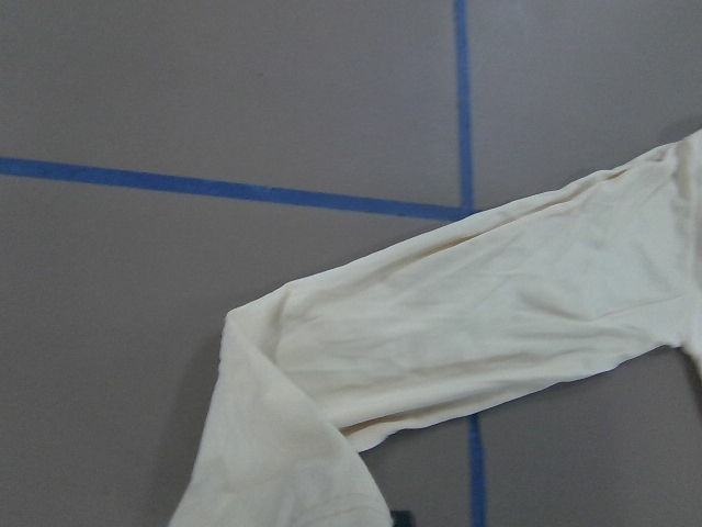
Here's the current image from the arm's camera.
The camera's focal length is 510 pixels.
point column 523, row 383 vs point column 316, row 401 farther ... point column 523, row 383
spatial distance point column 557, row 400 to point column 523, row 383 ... 3.4 centimetres
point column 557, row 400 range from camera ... 33.8 centimetres
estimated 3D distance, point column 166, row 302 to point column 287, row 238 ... 8.0 centimetres
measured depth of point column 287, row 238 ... 31.2 centimetres
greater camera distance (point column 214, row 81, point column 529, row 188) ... point column 529, row 188
